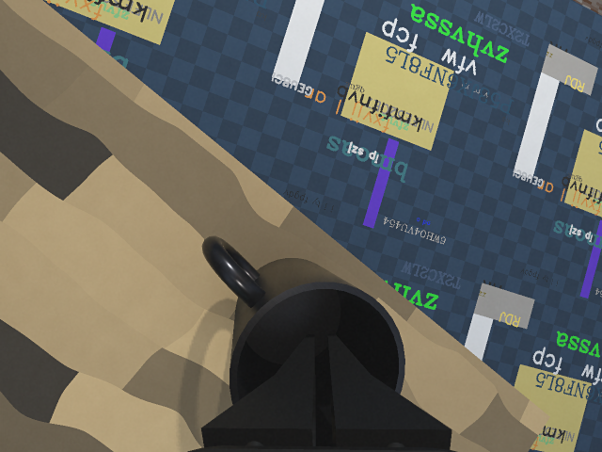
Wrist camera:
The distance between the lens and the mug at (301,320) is 216 mm.
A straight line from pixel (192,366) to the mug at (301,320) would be 78 mm long.
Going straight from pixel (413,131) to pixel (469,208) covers 75 mm.
